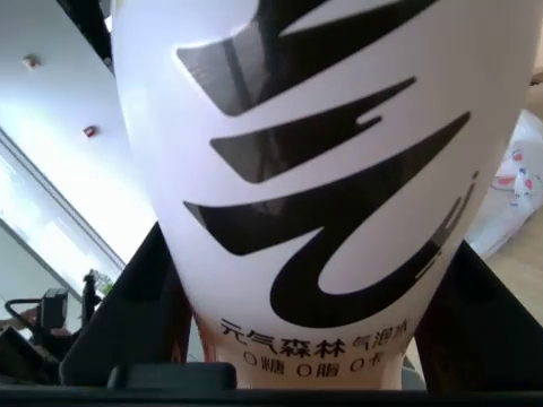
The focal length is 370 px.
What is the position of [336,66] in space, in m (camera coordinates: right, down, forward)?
(0.008, -0.018, 0.048)

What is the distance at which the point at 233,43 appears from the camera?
48mm

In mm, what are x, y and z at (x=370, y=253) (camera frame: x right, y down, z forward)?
(17, 9, 62)

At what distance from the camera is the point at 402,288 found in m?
0.070

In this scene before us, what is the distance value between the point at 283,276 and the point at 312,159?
23 millimetres

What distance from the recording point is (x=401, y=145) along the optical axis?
52 millimetres

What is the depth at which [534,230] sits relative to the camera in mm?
377

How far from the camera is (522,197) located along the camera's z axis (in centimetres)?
36.4

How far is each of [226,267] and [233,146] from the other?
24 mm

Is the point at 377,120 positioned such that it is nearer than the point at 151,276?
Yes

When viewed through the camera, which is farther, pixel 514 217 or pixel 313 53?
pixel 514 217

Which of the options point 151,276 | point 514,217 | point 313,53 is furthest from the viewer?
point 514,217

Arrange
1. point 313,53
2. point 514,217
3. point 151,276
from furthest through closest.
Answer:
point 514,217 > point 151,276 > point 313,53

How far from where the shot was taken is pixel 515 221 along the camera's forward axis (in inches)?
13.91

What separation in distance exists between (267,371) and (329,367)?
0.046ft

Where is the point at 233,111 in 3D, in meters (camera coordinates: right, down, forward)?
(-0.005, -0.013, 0.051)

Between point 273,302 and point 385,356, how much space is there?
3.4 centimetres

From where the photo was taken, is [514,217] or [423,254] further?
[514,217]

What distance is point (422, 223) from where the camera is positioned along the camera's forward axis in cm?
6.2

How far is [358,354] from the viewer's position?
0.078m

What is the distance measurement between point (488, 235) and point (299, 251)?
1.180 feet

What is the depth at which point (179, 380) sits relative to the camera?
60mm
